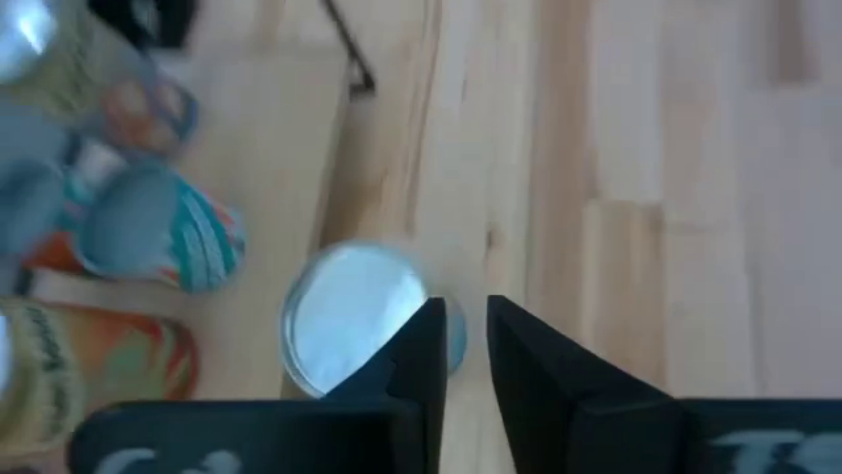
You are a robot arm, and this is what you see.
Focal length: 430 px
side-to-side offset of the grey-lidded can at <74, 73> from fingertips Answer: 20.0 cm left to line up with the grey-lidded can at <74, 73>.
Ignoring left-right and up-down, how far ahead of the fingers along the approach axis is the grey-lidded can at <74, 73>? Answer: Estimated 14.8 cm.
